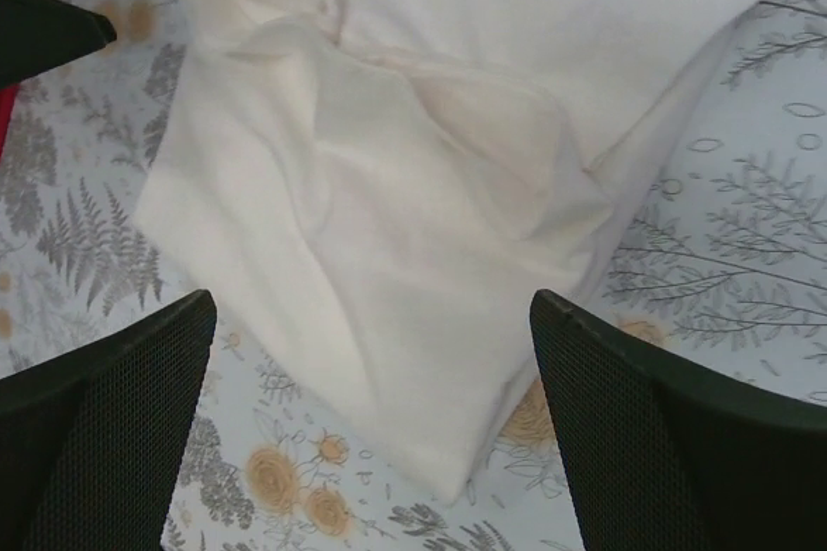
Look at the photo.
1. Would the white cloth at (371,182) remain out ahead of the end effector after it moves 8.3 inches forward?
Nope
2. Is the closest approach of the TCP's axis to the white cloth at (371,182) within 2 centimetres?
Nope
